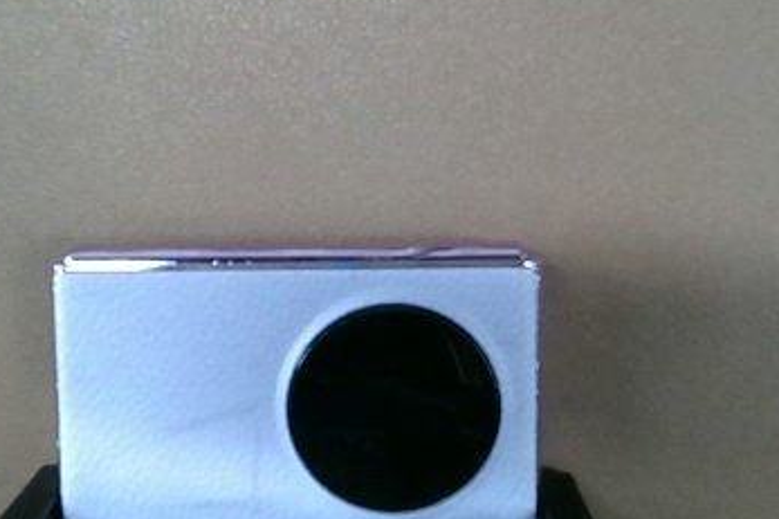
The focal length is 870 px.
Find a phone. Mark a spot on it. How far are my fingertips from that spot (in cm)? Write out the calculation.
Where the fingertips would meet: pixel (314, 502), depth ≈ 16.4 cm
Phone: pixel (299, 428), depth ≈ 13.0 cm
Forward = object depth - fingertip depth = 13.0 - 16.4 = -3.4 cm
Right of the fingertips ≈ 0.0 cm
Down from the fingertips ≈ -2.3 cm
Distance = √(forward² + right² + down²) = √((-3.4)² + 0.0² + (-2.3)²) = 4.1 cm
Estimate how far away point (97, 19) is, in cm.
14.8
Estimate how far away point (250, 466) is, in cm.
13.2
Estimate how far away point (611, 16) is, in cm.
14.5
